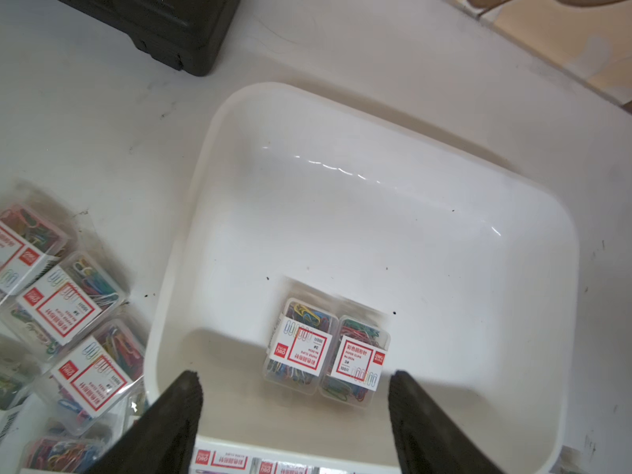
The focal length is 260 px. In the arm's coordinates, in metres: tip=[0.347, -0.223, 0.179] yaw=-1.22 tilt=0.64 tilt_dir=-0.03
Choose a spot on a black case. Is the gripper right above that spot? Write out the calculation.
Black case: at (177, 30)
Spot straight below the gripper: (251, 315)
Offset right in the picture ≈ -0.067 m
Offset up in the picture ≈ 0.215 m
Picture right, in the arm's axes = (cos(yaw), sin(yaw)) = (cos(-1.22), sin(-1.22)) = (0.344, -0.939)
Picture up, in the arm's axes = (-sin(yaw), cos(yaw)) = (0.939, 0.344)
Move = offset right × picture right + offset up × picture up = -0.067 × (0.344, -0.939) + 0.215 × (0.939, 0.344) = (0.179, 0.137) m
New position = tip + move = (0.347, -0.223) + (0.179, 0.137) = (0.526, -0.086) m
Distance to move = √(0.179² + 0.137²) = 0.225 m
Lined up (within 0.02 m)? 0.225 ≥ 0.02, so no
